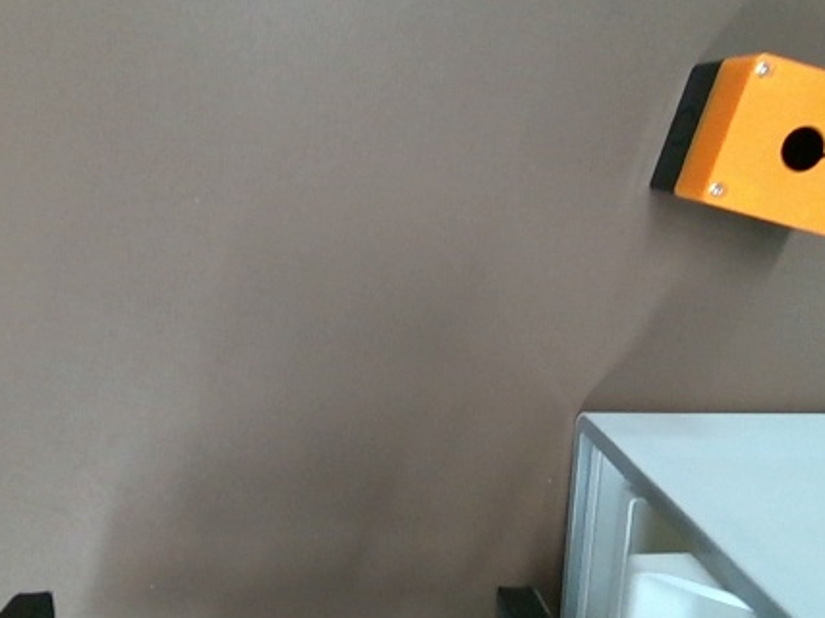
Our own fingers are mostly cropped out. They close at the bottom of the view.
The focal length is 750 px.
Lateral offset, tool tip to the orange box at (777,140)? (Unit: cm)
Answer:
Right 23.0 centimeters.
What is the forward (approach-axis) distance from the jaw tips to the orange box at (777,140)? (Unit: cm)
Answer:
20.7 centimeters.
